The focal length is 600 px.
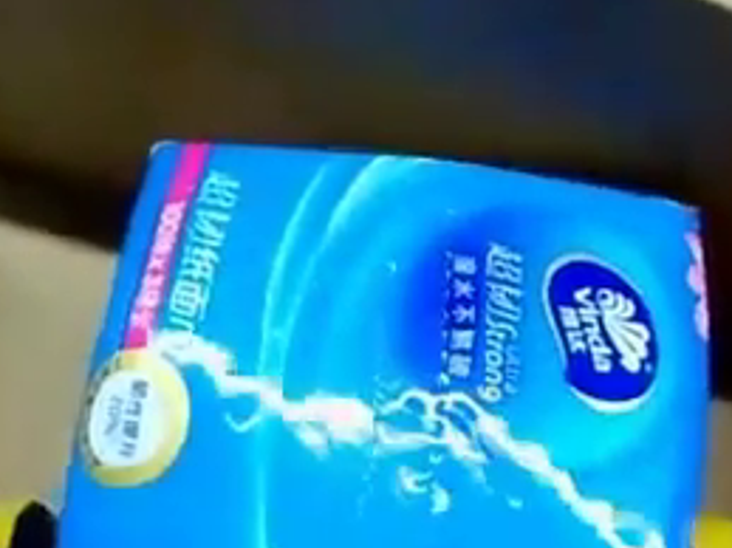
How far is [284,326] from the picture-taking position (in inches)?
3.15

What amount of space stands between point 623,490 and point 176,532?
61 mm

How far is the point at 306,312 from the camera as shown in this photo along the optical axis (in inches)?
3.19

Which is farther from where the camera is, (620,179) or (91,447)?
(620,179)

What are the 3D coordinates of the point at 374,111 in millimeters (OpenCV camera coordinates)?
(2, -27, 96)

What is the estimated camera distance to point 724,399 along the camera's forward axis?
0.438ft

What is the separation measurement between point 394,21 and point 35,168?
4.35 inches

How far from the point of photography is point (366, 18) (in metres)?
0.08

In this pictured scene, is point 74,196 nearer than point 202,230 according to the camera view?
No

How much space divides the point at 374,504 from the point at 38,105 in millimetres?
109

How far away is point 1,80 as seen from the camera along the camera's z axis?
0.361ft

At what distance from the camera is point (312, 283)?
83 mm

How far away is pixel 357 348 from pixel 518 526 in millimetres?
33

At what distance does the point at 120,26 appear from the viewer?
0.09m

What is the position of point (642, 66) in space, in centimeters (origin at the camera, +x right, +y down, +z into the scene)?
(4.0, -2.9, 7.4)

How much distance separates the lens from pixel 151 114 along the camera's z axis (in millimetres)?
109
